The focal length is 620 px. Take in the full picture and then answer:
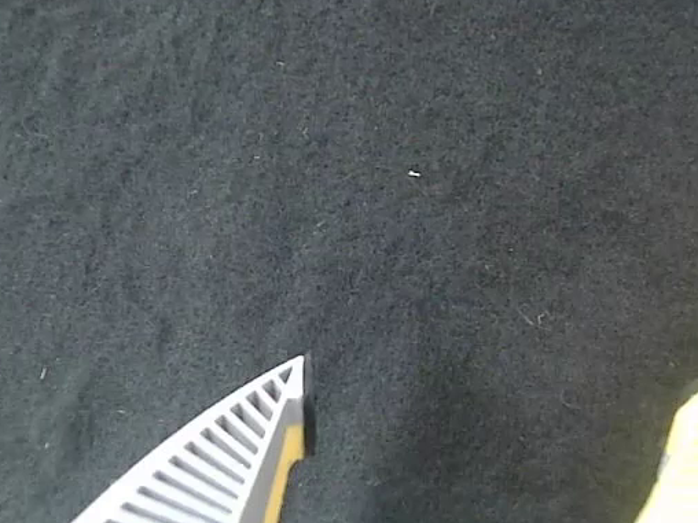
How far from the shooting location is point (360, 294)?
0.522 ft

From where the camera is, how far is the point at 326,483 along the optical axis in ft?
0.48

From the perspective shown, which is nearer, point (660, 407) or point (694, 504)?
point (694, 504)

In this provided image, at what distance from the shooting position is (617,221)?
158 mm

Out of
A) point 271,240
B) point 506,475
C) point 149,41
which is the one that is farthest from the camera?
point 149,41

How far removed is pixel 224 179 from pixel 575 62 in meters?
0.10

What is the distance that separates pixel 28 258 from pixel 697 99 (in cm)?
18.4

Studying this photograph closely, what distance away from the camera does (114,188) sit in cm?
17.6

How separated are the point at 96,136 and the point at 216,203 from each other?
0.142ft

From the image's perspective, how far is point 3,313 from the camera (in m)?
0.17

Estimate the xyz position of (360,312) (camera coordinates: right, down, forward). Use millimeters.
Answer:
(3, 13, 158)

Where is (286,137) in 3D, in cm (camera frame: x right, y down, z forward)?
(-1.7, -3.4, 17.5)

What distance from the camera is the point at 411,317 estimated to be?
0.512 ft

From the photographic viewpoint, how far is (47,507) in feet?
0.50

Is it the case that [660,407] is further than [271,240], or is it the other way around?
[271,240]

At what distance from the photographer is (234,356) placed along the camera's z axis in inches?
6.21

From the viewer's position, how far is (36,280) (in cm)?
17.0

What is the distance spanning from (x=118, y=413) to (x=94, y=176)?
0.223 ft

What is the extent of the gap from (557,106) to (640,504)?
100 millimetres

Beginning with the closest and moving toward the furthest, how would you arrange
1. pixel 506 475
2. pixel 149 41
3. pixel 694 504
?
pixel 694 504
pixel 506 475
pixel 149 41

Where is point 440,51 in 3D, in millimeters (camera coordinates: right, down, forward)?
(26, -59, 179)

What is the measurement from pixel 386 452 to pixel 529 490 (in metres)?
0.03
